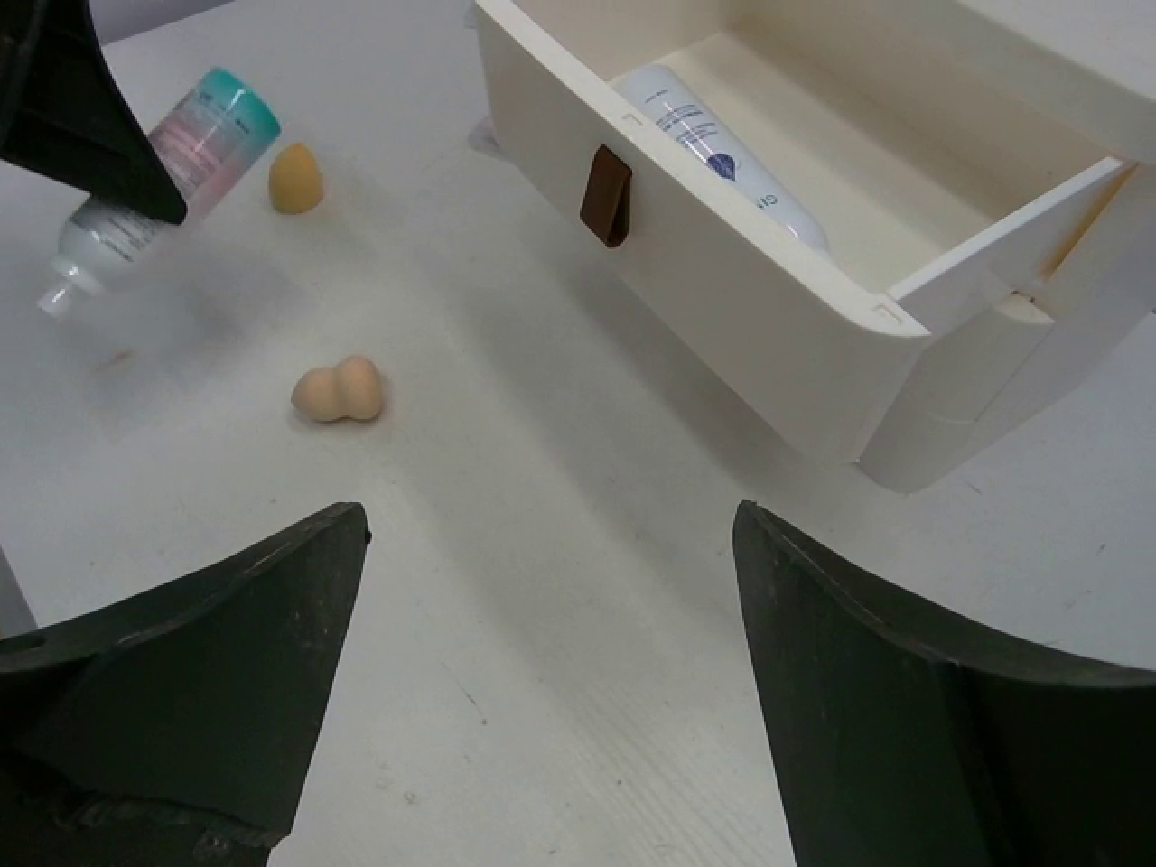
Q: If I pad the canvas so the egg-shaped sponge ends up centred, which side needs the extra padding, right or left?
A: left
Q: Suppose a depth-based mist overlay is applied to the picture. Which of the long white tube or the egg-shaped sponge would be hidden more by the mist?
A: the egg-shaped sponge
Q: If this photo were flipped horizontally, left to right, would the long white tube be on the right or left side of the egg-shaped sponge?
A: left
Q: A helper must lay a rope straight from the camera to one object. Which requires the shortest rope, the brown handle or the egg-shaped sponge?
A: the brown handle
